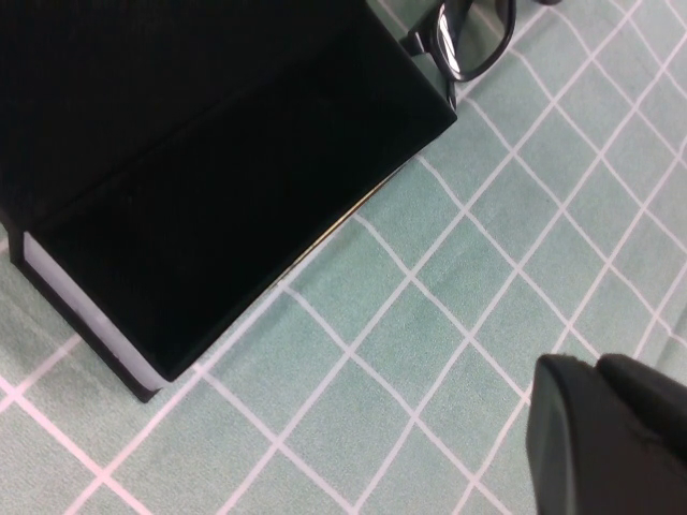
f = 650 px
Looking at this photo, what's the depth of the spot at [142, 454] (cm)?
22.1 centimeters
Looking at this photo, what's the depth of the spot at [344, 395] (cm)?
25.9 centimeters
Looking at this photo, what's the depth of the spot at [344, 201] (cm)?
24.4 centimeters
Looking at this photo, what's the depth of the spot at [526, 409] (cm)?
29.7 centimeters
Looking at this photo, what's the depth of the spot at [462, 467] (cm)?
27.5 centimeters
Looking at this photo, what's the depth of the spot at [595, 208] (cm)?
34.8 centimeters
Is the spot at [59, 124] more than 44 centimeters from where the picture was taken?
no
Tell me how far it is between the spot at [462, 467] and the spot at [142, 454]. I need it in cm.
13.2 centimeters
